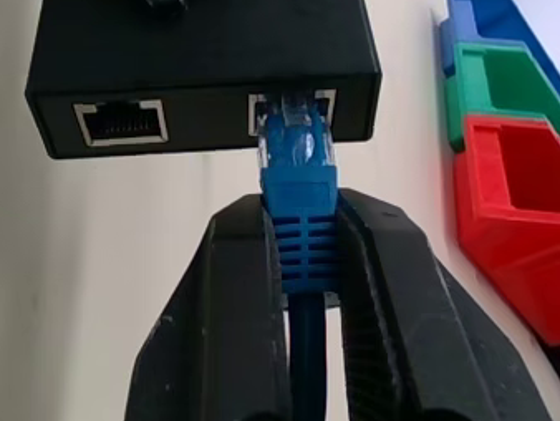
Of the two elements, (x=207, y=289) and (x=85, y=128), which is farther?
(x=85, y=128)

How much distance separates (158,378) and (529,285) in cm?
45.2

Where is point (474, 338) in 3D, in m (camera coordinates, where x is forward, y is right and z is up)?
(0.071, 0.020, -0.013)

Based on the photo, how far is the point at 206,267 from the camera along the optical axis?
7.5cm

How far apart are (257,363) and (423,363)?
0.052ft

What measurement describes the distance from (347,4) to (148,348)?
76mm

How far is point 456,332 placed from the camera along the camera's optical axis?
69 mm

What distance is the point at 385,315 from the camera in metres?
0.070

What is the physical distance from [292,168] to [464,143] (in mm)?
429

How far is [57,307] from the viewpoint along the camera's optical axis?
178 mm

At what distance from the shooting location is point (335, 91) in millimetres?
114

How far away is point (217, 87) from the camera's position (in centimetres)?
10.9

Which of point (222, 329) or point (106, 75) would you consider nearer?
point (222, 329)

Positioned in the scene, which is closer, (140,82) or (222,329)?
(222,329)

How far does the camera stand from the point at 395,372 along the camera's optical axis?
0.065m

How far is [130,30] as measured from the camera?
0.112 m

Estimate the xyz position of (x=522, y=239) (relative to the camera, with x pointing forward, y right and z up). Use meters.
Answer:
(0.444, 0.159, -0.018)

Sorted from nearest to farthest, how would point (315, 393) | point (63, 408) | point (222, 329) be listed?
point (222, 329)
point (315, 393)
point (63, 408)

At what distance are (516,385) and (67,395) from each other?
5.21 inches

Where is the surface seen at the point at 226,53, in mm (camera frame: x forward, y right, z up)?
(111, -9, 27)

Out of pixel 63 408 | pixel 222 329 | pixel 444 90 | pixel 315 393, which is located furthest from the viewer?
pixel 444 90

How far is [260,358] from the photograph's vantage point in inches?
2.48
